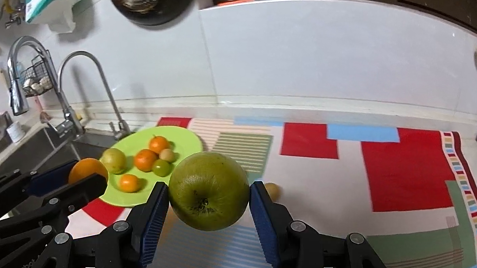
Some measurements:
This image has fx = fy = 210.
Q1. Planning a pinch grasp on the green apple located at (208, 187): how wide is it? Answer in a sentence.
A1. The span of the green apple located at (208, 187) from edge to edge is 4.4 cm.

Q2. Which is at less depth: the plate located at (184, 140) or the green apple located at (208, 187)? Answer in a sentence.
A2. Checking the plate located at (184, 140) against the green apple located at (208, 187), the one with less depth is the green apple.

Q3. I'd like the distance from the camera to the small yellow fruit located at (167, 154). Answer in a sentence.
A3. The camera's distance to the small yellow fruit located at (167, 154) comes out to 35.9 cm.

